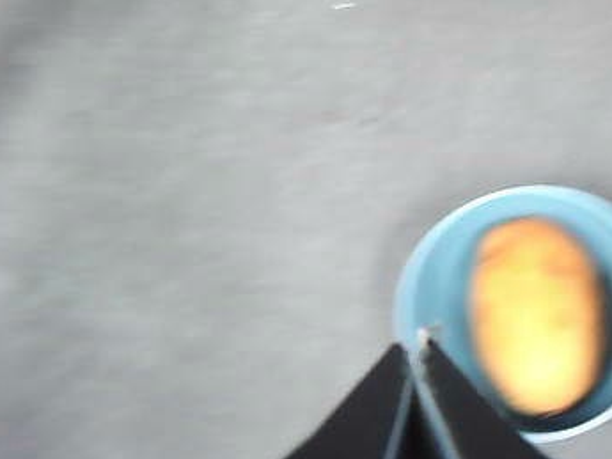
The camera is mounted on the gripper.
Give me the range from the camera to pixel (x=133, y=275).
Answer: approximately 51.2 cm
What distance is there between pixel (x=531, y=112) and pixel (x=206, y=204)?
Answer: approximately 20.8 cm
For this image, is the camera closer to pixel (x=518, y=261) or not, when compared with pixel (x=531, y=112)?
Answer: yes
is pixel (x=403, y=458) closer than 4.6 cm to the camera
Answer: no
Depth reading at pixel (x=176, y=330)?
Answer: approximately 48.5 cm
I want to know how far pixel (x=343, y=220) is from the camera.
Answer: approximately 47.1 cm
